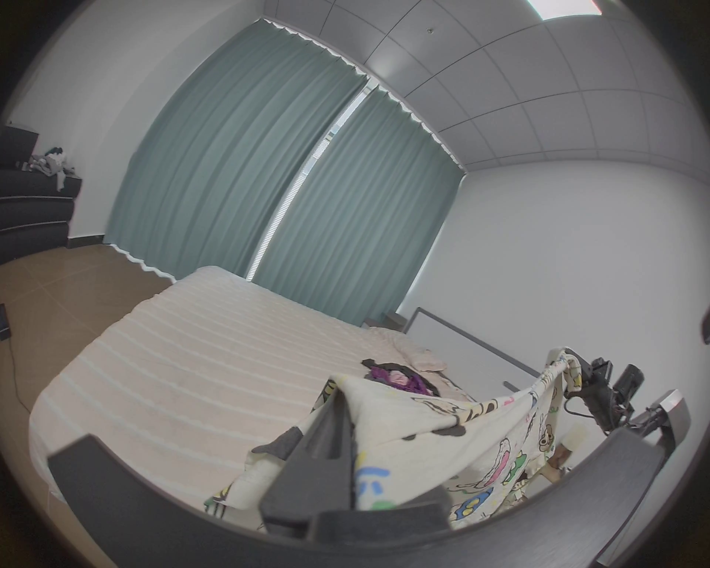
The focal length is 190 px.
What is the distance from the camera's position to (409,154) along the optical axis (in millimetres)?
1931

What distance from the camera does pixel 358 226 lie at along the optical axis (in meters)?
1.948

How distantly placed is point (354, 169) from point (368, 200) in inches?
13.88

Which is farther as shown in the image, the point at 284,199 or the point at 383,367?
the point at 284,199

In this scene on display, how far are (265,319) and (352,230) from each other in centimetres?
131.4

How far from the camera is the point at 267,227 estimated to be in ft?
5.146

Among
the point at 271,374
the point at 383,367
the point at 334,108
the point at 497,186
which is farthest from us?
the point at 497,186

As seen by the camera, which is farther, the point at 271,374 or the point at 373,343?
the point at 373,343

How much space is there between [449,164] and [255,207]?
2.458m

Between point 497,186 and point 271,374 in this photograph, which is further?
point 497,186

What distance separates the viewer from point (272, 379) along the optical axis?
55.2 cm

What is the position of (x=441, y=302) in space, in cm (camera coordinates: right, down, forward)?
(92.7, 20.1, 190.4)

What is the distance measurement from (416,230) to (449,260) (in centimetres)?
53.7

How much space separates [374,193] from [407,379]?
5.788ft

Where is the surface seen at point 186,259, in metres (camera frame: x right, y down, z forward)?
(-1.507, -0.217, 1.379)

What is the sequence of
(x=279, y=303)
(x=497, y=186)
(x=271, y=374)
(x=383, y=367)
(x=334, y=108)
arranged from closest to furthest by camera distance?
(x=271, y=374)
(x=383, y=367)
(x=279, y=303)
(x=334, y=108)
(x=497, y=186)

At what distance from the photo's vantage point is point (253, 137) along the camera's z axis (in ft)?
4.338

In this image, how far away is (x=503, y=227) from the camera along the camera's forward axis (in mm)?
1578

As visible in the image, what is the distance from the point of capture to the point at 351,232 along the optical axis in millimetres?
1934

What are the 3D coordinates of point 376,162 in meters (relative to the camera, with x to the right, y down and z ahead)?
(0.240, -1.278, 1.819)

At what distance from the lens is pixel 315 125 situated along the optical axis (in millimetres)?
1486

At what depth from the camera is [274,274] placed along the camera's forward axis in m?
1.744

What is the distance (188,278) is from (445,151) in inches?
118.35
